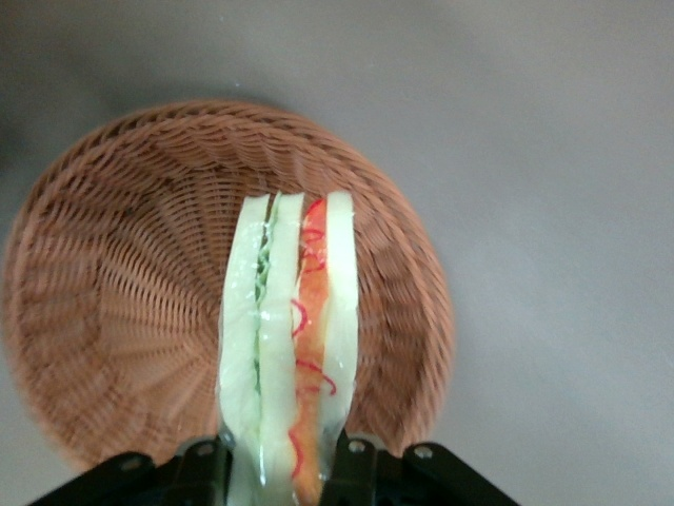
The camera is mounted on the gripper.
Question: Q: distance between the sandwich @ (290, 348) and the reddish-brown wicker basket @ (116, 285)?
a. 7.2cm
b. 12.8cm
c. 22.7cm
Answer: c.

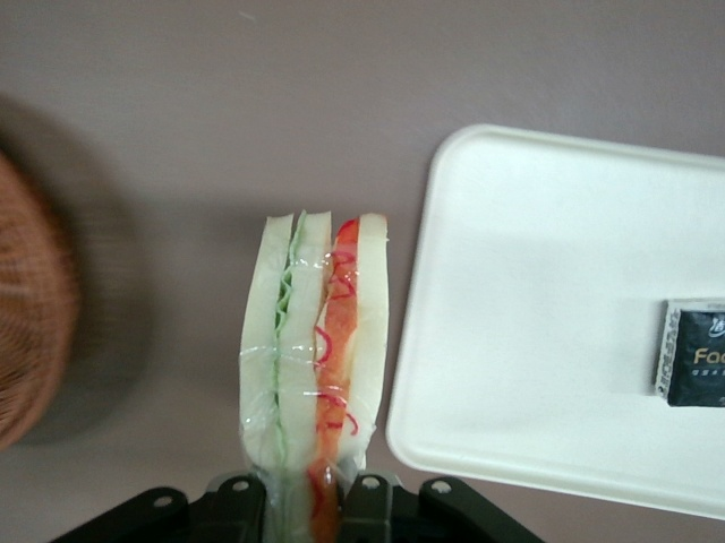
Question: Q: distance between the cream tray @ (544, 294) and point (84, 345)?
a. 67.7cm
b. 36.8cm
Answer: b.

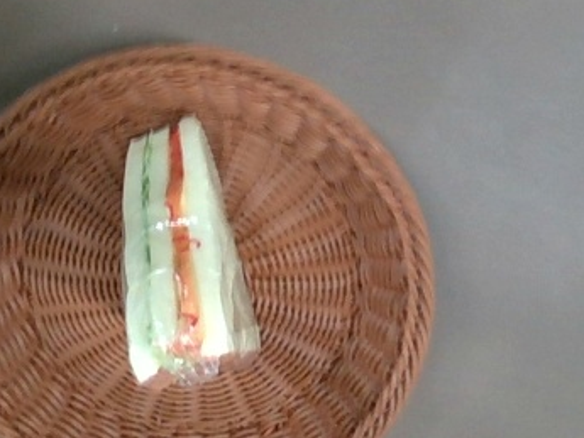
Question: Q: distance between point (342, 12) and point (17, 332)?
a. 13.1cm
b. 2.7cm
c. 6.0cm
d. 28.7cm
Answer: d.

